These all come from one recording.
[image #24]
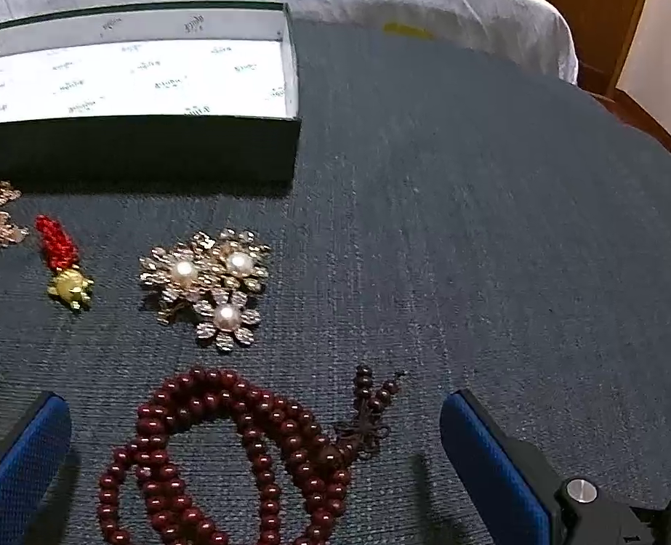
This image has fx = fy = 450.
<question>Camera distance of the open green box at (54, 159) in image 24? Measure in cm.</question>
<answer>17.7 cm</answer>
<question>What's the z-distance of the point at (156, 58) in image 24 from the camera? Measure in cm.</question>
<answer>29.6 cm</answer>
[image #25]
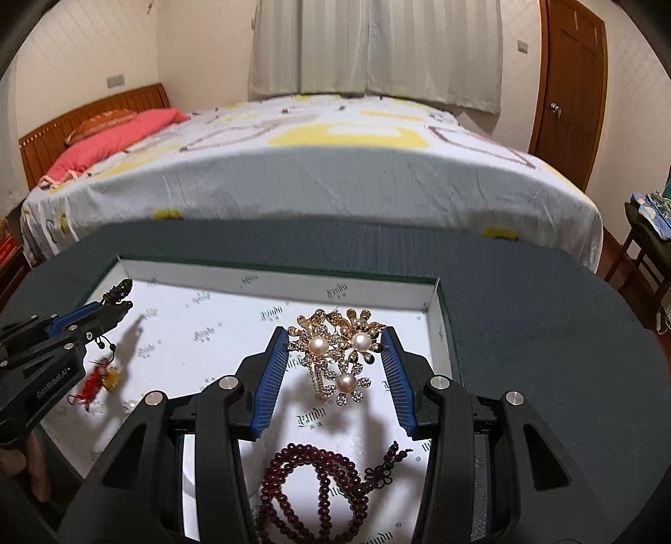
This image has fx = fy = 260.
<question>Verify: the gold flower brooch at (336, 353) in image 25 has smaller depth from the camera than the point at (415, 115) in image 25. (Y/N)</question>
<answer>Y</answer>
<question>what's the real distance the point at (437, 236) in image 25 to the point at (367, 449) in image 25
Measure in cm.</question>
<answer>27.3 cm</answer>
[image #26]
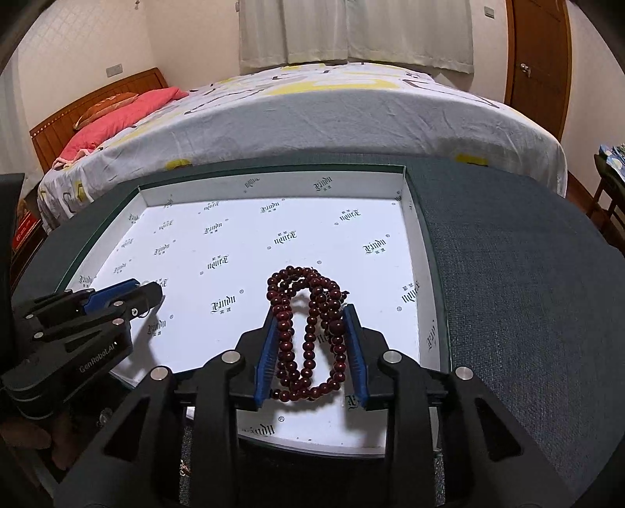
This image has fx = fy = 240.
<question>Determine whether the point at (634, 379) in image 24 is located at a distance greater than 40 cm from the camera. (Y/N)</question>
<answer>N</answer>
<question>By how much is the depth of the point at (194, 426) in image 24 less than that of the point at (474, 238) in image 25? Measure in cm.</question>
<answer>19.7 cm</answer>
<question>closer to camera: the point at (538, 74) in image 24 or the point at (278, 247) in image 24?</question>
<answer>the point at (278, 247) in image 24</answer>
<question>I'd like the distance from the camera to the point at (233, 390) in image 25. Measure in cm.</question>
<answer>7.0 cm</answer>
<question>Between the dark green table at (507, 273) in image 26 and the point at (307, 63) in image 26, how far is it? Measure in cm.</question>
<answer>177.3 cm</answer>
